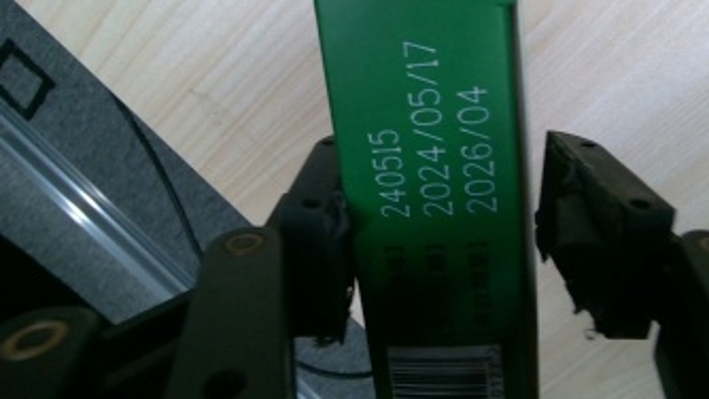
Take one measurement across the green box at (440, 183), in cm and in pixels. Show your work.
Actual size ≈ 3.1 cm
Edges: (344, 190), (526, 178)
Size in pixels = √((526 - 344)² + (190 - 178)²) = 182 px
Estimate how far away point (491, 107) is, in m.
0.074
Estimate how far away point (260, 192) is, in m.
0.229
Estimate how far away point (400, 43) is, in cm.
7.2
